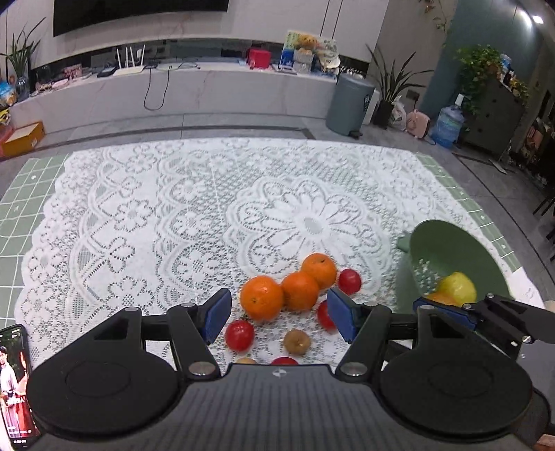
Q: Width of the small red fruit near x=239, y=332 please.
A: It measures about 1.2 in.
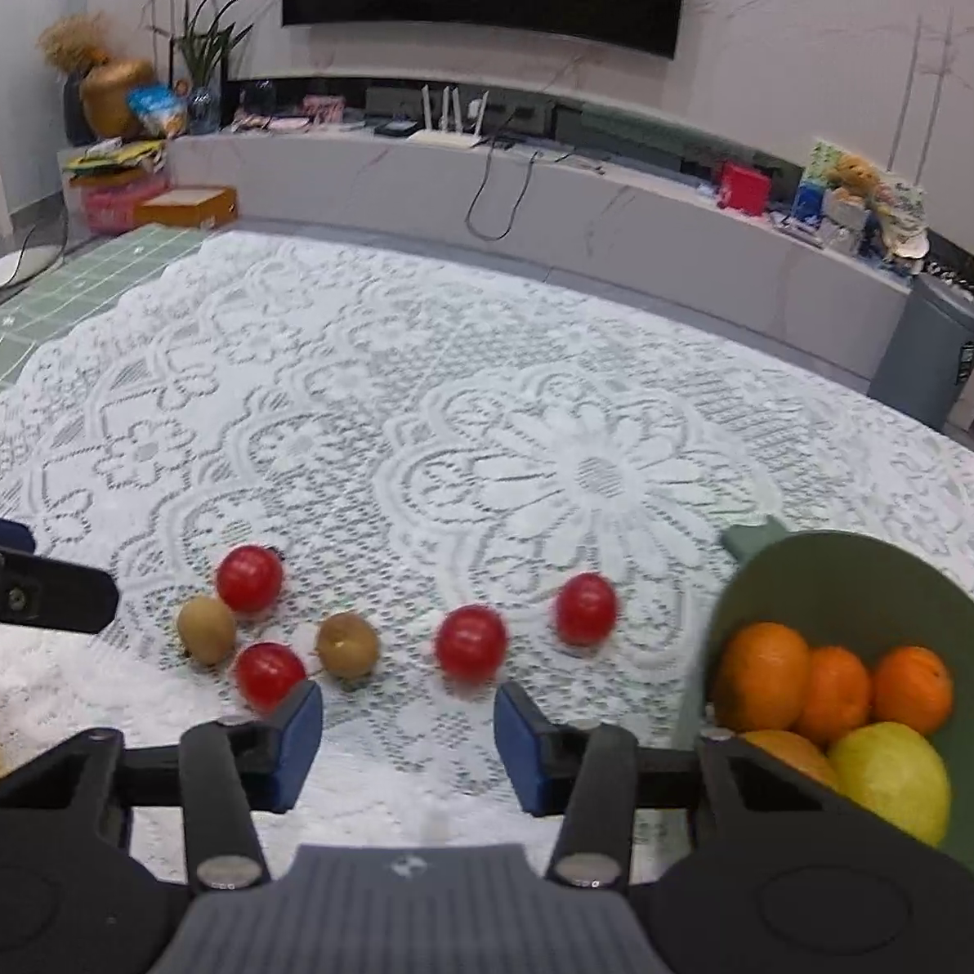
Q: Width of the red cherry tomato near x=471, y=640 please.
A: It measures about 1.1 in.
